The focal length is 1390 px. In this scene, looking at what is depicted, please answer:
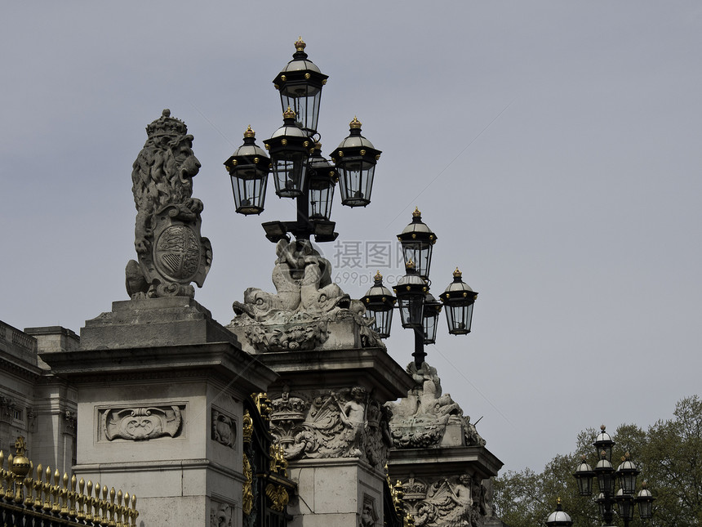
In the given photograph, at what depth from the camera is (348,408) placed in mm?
13500

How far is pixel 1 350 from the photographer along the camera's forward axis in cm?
4481

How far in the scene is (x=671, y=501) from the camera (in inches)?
2309

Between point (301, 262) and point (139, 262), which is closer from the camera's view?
point (139, 262)

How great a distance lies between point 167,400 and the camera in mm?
10516

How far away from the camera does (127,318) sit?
10.7 meters

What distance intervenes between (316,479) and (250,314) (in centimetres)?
179

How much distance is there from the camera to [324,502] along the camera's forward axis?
13.3 m

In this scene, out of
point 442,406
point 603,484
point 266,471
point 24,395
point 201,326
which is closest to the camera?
point 201,326

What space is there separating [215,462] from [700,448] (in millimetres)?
52244

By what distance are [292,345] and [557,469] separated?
169 feet

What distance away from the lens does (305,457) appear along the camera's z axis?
1345cm

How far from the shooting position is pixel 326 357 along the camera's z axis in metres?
13.3

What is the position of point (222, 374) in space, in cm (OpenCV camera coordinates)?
(-98, 85, 1059)

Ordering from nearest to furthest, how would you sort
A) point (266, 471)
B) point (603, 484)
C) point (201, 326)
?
point (201, 326) < point (266, 471) < point (603, 484)

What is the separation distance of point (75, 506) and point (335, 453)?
4277 mm

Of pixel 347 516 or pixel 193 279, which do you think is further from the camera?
pixel 347 516

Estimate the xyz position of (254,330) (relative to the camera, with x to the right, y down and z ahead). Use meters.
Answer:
(-0.96, 0.66, 13.69)

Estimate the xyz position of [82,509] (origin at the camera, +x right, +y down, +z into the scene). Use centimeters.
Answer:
(-180, 164, 926)

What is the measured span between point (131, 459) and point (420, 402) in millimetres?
8861

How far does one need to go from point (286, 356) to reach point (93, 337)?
3.10m

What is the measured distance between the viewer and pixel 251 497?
1166 cm

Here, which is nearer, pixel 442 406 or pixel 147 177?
pixel 147 177
